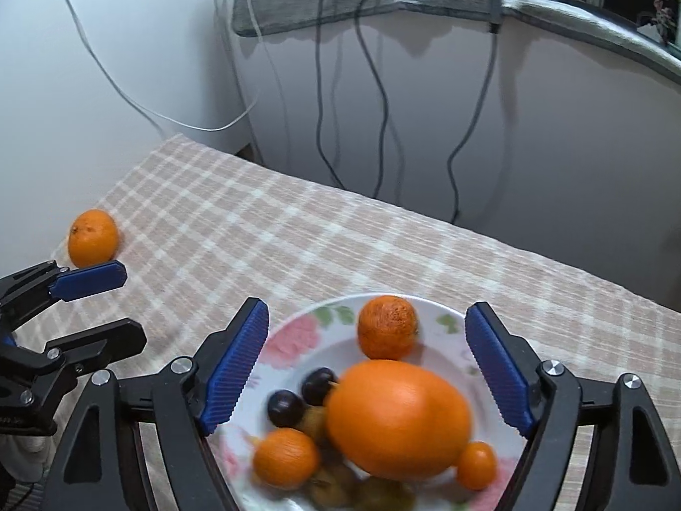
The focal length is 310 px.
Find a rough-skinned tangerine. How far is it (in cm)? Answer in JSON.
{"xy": [387, 326], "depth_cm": 15.9}
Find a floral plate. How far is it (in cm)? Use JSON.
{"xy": [287, 337], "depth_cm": 17.9}
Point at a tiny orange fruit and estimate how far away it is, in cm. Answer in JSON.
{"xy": [477, 465], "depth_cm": 11.2}
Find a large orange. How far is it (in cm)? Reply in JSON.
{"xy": [397, 420], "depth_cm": 11.1}
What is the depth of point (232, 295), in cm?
23.5
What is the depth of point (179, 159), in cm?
37.6
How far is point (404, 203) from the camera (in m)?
0.531
